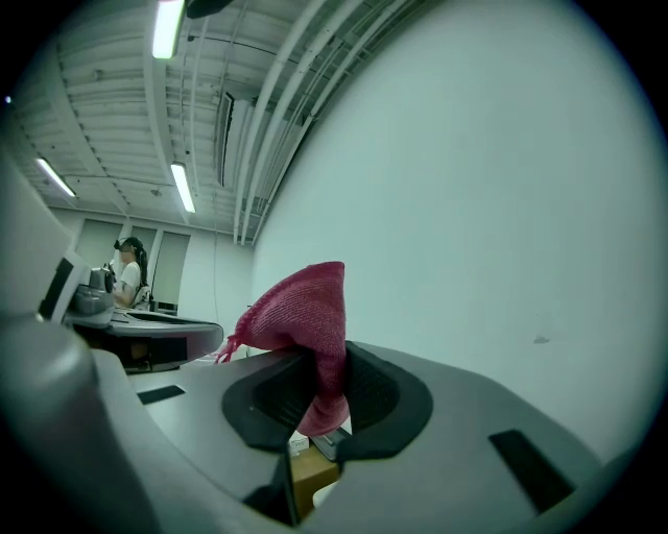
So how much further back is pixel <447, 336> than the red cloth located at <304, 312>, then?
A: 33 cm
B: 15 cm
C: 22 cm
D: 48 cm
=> B: 15 cm
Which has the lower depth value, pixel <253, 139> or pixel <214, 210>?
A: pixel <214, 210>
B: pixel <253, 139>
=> B: pixel <253, 139>
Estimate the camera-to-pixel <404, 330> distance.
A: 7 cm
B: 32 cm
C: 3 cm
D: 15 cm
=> B: 32 cm
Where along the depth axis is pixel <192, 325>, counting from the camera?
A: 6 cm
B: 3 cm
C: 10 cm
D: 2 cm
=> C: 10 cm
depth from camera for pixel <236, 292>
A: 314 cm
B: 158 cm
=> A: 314 cm
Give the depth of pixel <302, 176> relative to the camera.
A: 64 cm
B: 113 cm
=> B: 113 cm
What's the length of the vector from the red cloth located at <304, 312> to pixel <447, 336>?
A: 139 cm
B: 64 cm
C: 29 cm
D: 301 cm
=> C: 29 cm
